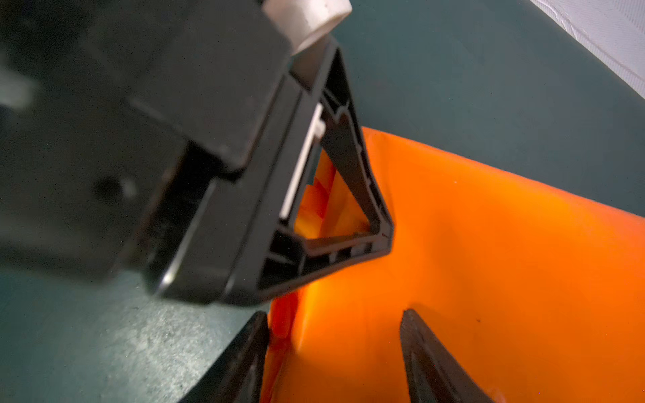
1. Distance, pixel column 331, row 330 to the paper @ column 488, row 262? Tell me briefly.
93 millimeters or so.
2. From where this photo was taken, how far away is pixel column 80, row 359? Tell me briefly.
Roughly 142 millimeters from the viewpoint.
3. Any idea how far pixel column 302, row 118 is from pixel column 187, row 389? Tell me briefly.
My estimate is 175 millimeters.
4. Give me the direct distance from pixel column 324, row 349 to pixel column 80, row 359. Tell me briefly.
roughly 166 millimeters
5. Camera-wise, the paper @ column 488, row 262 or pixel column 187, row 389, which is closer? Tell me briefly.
The nearer one is the paper @ column 488, row 262.
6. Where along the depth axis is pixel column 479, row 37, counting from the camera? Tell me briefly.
Roughly 273 millimeters.
